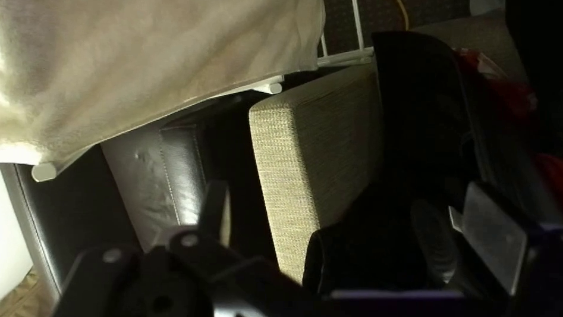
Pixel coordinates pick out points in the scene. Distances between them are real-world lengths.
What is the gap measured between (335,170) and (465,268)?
232 millimetres

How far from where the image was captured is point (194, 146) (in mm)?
767

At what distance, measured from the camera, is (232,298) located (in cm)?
9.0

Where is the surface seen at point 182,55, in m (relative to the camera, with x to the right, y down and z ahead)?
(-0.101, -0.105, 0.439)

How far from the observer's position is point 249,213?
853mm

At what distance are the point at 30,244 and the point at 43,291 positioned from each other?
18.8 centimetres

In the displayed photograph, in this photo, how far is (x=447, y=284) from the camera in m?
0.626

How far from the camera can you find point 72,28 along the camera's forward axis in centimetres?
35.8

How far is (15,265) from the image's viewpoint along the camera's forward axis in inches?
56.15

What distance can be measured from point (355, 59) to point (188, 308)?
0.829 metres

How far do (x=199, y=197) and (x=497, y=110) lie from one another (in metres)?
0.504

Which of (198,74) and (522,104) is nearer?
(198,74)

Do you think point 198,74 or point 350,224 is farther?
point 350,224

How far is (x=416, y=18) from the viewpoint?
109.6cm

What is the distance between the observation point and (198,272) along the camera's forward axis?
10.2cm

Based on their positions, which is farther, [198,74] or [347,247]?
[347,247]

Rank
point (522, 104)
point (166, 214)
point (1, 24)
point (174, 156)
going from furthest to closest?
1. point (166, 214)
2. point (174, 156)
3. point (522, 104)
4. point (1, 24)

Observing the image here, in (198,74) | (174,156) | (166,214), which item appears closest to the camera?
(198,74)

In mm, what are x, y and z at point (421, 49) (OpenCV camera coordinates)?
(205, -161, 649)

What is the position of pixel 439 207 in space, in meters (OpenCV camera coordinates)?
(0.235, 0.073, 0.664)

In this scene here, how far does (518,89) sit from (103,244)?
1.194m

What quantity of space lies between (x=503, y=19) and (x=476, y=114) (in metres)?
0.183

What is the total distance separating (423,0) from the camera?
1.072 meters
